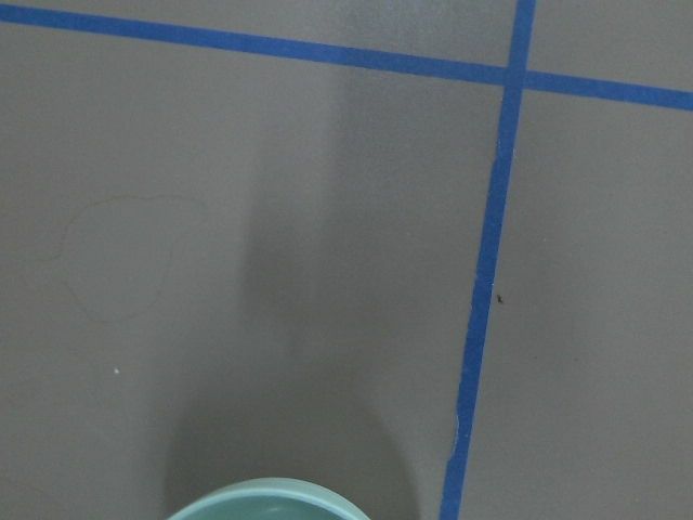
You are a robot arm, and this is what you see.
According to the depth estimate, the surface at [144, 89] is 275 millimetres from the camera.
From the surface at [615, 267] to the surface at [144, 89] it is 272 millimetres.
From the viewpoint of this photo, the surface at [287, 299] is 269 millimetres away.
